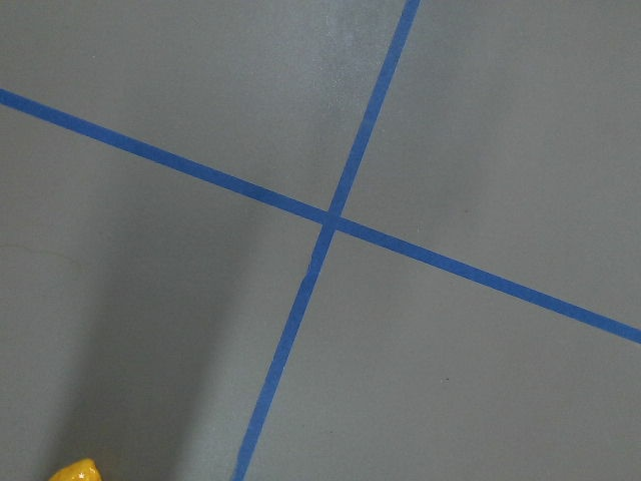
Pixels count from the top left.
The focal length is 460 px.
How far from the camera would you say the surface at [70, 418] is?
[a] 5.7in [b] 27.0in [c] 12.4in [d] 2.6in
c
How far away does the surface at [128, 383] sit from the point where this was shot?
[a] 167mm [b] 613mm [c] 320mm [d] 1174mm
c
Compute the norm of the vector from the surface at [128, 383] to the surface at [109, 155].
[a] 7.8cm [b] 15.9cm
b
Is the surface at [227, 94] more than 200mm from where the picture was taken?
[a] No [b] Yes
b
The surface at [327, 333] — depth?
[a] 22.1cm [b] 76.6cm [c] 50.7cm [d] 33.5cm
d
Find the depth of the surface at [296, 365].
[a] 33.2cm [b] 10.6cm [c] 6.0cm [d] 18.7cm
a
